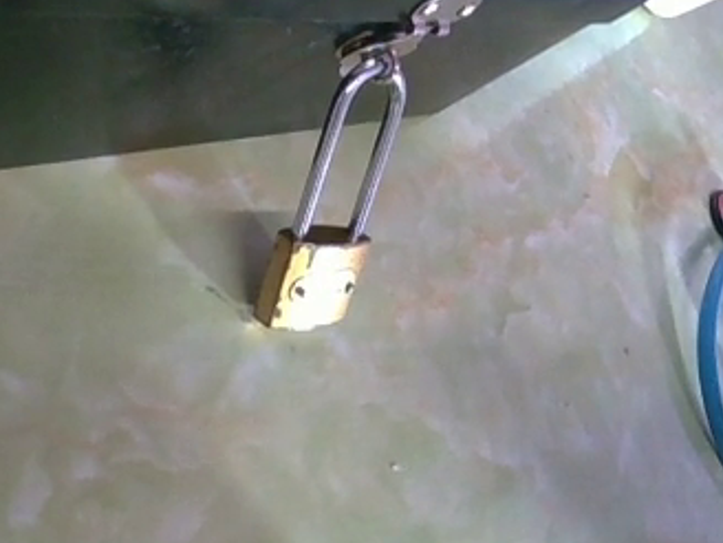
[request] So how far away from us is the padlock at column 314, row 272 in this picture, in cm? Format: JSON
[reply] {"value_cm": 22.9}
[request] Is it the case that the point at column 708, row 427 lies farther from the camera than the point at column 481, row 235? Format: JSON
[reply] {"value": true}
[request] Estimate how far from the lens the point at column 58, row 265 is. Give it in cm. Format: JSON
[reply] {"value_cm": 19.5}
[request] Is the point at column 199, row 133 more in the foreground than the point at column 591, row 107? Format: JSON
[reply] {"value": true}
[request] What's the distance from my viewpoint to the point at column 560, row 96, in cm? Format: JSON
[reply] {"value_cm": 42.5}
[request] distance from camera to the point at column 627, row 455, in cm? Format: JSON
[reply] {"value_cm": 35.9}
